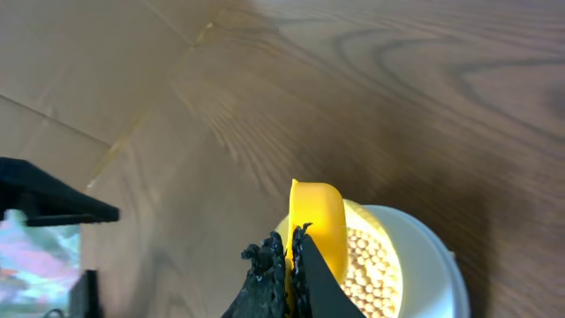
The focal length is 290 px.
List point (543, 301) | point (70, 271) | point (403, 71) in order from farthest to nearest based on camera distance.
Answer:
1. point (70, 271)
2. point (403, 71)
3. point (543, 301)

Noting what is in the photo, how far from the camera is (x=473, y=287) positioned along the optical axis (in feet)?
0.721

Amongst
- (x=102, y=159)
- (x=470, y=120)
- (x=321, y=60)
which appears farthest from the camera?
(x=102, y=159)

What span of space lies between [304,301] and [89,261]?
749mm

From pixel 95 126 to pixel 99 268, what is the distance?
403mm

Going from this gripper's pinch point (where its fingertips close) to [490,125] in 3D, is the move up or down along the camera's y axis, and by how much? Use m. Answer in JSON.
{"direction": "up", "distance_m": 0.064}

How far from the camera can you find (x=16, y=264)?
0.866 m

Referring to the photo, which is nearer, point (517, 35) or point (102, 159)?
point (517, 35)

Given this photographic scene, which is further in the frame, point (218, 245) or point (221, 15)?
point (221, 15)

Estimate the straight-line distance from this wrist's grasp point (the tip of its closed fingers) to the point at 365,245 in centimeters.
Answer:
16.5

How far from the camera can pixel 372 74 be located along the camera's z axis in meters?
0.377

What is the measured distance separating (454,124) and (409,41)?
0.143 meters

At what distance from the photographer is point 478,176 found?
9.89 inches

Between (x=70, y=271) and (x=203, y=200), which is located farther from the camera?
(x=70, y=271)

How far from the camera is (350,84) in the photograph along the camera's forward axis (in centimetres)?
39.5

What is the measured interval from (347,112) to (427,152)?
119 mm

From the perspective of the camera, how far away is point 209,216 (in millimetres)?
450

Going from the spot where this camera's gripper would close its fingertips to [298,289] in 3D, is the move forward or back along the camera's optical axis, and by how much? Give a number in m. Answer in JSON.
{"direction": "back", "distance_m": 0.029}

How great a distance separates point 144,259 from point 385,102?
47.3cm

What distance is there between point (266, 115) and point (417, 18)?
255 millimetres

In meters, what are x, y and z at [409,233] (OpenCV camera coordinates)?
(0.104, 0.061, 0.229)

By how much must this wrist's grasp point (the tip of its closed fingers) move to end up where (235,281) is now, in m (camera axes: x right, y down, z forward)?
(-0.056, 0.123, 0.269)

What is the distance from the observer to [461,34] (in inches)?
12.80

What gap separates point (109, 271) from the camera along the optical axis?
0.564 m

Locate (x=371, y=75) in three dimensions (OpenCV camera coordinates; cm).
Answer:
(12.1, -10.8, 37.9)

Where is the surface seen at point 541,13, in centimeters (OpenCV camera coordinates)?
(25.8, -14.2, 28.1)

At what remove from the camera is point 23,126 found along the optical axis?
2.355 feet
